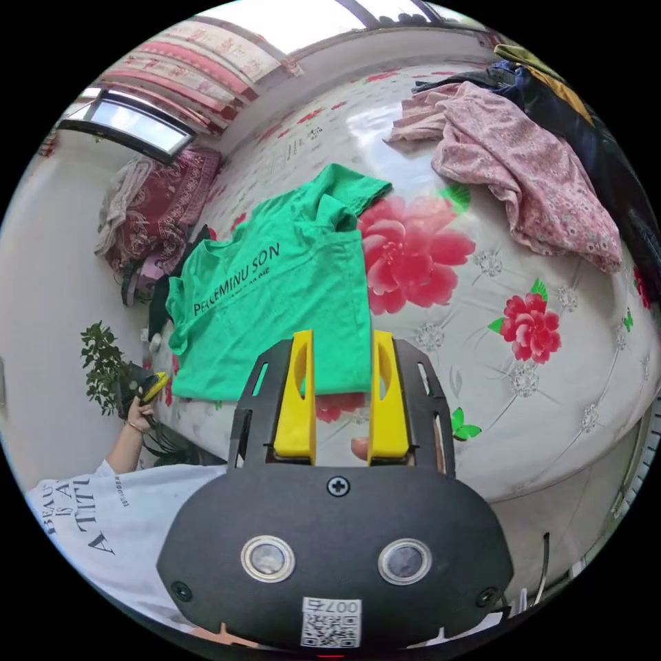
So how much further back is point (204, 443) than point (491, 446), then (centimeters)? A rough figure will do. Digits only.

26

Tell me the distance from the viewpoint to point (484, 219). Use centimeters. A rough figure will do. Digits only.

17

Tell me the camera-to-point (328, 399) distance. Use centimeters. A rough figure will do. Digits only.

24

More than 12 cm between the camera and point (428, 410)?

no

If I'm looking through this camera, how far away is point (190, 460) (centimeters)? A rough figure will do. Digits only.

96

